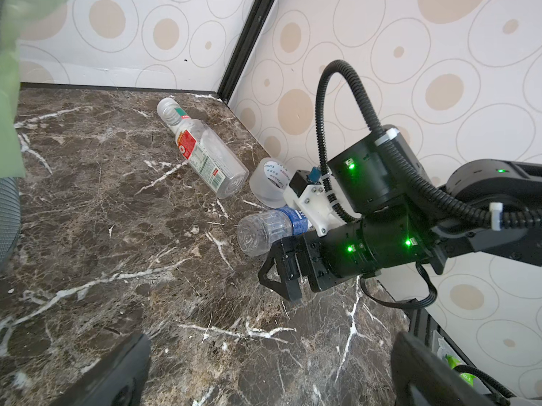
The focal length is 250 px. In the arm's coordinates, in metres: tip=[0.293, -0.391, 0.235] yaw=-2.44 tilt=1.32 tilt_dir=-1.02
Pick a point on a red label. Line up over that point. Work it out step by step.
Red label: pixel (185, 140)
Spot straight below the gripper: below the picture
Offset right in the picture: about -0.064 m
Offset up in the picture: about 0.352 m
Picture right, in the arm's axes = (cos(yaw), sin(yaw)) = (cos(-2.44), sin(-2.44)) = (-0.764, -0.645)
Picture up, in the arm's axes = (-sin(yaw), cos(yaw)) = (0.645, -0.764)
Move = offset right * picture right + offset up * picture up = -0.064 * (-0.764, -0.645) + 0.352 * (0.645, -0.764) = (0.276, -0.228) m
Target = tip + move = (0.293, -0.391) + (0.276, -0.228) = (0.569, -0.619) m
Length of the move = sqrt(0.276^2 + (-0.228)^2) = 0.358 m
Lined up to begin with (within 0.02 m)? 0.358 >= 0.02, so no
